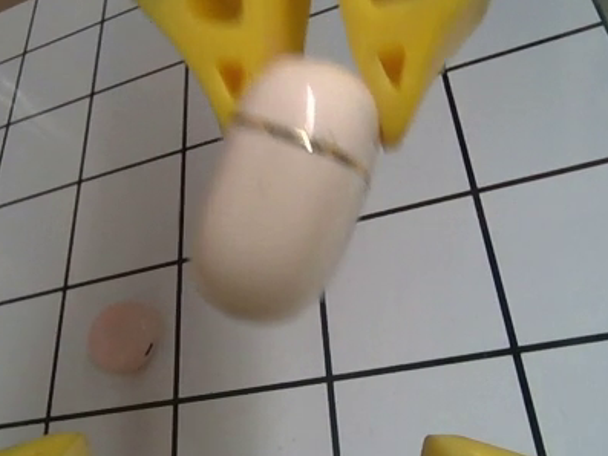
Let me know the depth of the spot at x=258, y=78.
The spot at x=258, y=78 sits about 9.5 cm away.
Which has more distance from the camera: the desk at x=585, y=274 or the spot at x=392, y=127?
I'd go with the desk at x=585, y=274.
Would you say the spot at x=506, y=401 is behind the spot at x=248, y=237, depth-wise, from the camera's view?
yes
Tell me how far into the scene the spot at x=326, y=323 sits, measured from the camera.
It's roughly 36.4 cm from the lens.
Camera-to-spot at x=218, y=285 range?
About 9.1 cm from the camera.
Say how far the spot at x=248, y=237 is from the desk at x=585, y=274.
~28.9 cm
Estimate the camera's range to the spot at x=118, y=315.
That's 39.5 cm.
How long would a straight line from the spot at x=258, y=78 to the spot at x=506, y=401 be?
It comes to 26.7 cm.
